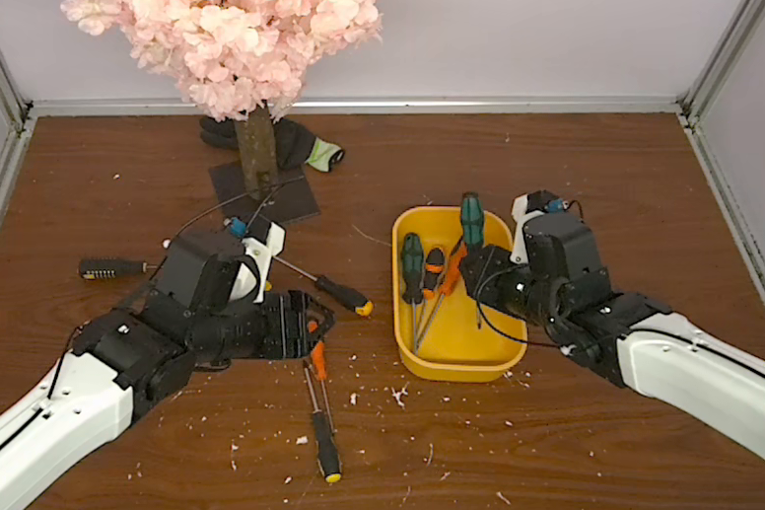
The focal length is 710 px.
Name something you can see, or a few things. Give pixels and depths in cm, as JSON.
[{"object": "small orange black screwdriver", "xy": [432, 267], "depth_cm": 100.2}, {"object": "black screwdriver yellow cap", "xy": [366, 307], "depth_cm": 96.6}, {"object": "black green work glove", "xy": [297, 147], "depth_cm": 115.3}, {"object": "black yellow stubby screwdriver", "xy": [91, 271], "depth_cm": 100.4}, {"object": "black yellow-striped screwdriver", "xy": [331, 466], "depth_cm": 83.2}, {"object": "dark metal tree base plate", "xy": [293, 199], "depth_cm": 111.3}]
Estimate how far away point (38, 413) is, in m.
0.508
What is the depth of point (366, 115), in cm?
121.8
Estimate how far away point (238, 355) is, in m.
0.690
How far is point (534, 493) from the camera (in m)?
0.835
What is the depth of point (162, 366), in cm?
57.6
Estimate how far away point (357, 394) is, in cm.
91.1
